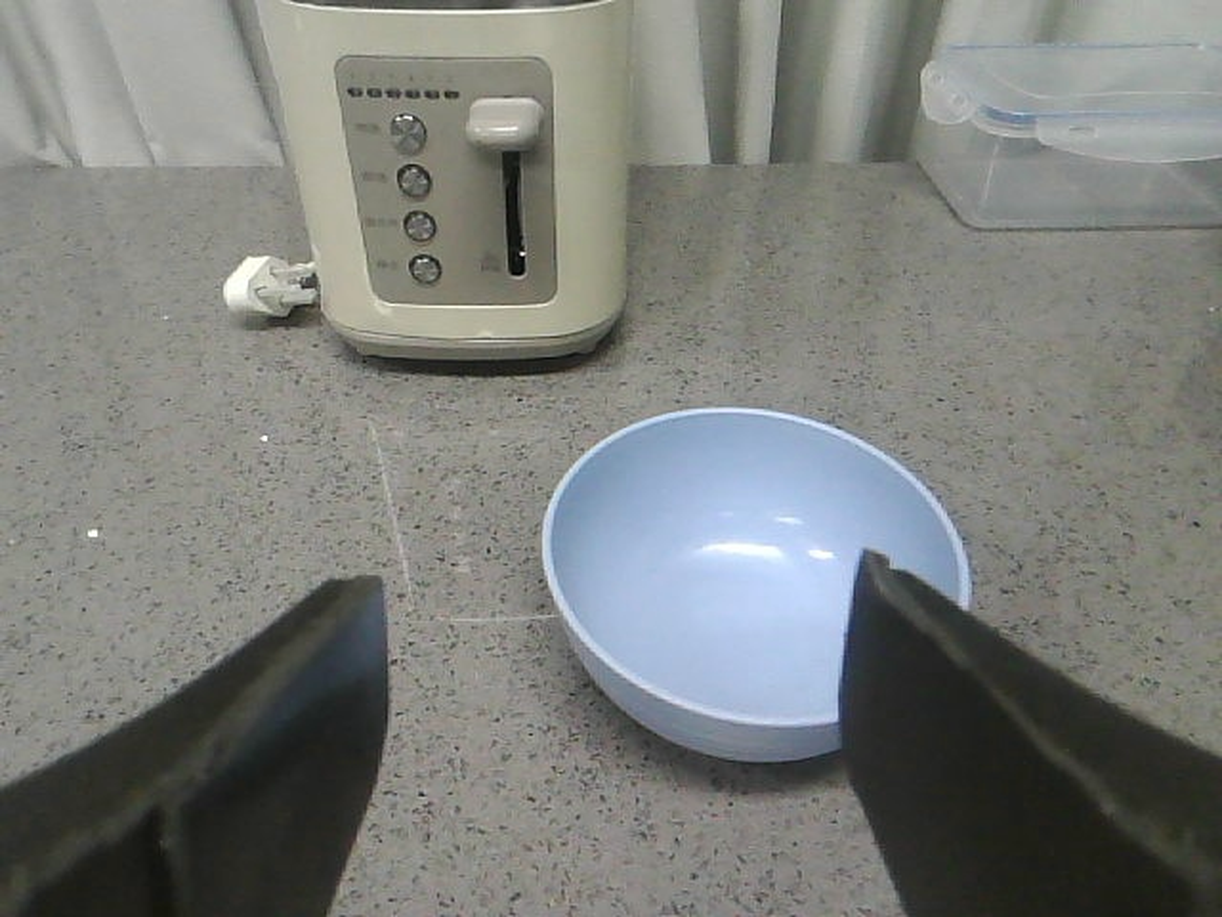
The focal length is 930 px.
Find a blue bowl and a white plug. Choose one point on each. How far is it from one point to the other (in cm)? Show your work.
Blue bowl: pixel (707, 535), depth ≈ 35.8 cm
White plug: pixel (264, 285), depth ≈ 47.8 cm
Gap across the image ≈ 24.1 cm
Depth gap = 47.8 − 35.8 = 12.0 cm
Straight-line distance = √(gap across the image² + depth gap²) = √(24.1² + 12.0²) = 26.9 cm
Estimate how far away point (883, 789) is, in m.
0.101
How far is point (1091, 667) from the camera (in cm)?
32.9
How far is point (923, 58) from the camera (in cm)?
63.9
